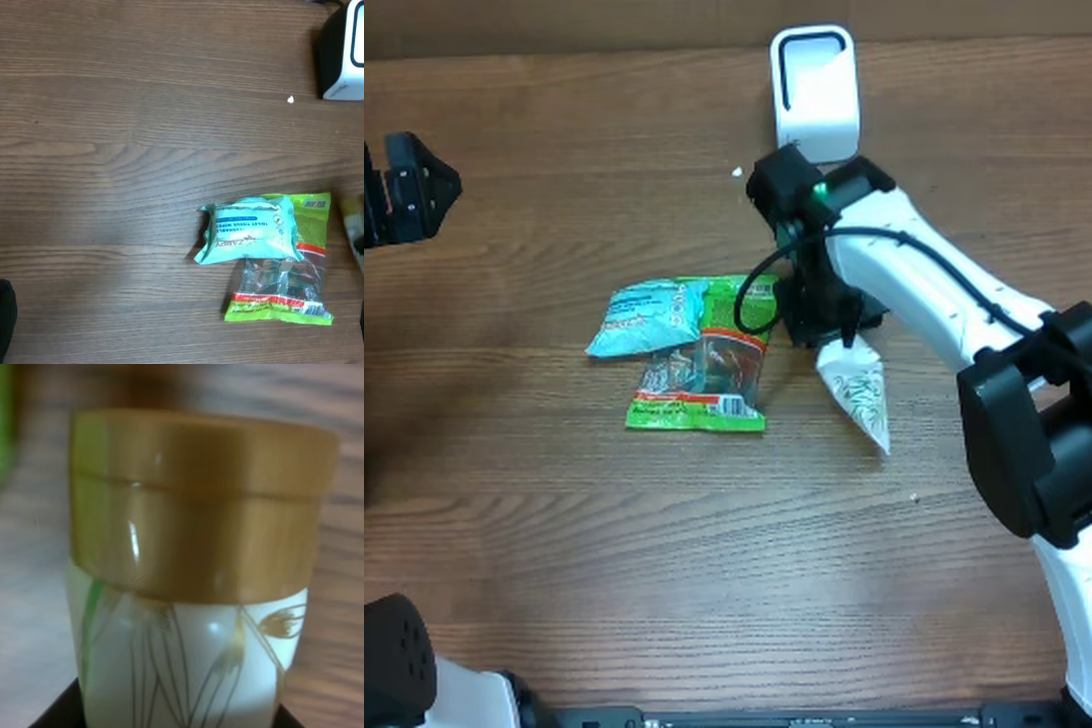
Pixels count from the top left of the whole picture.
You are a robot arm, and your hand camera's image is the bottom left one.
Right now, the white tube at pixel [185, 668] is 3.2 cm from the gripper tips.
